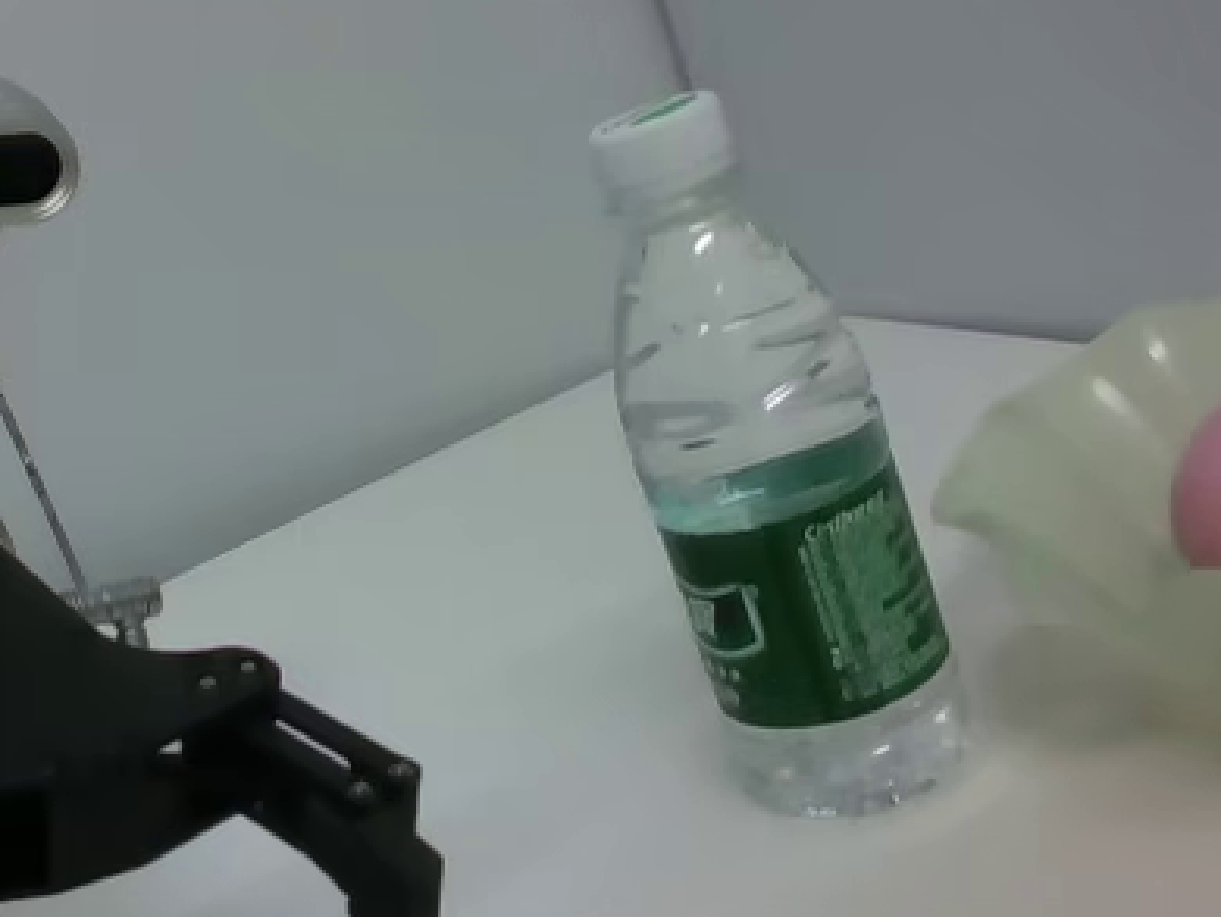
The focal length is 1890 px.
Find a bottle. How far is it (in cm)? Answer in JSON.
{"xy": [746, 392], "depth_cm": 44.0}
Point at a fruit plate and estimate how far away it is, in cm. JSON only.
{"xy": [1059, 477], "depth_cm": 51.4}
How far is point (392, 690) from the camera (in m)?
0.642
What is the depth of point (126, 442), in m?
0.876
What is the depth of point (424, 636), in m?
0.674
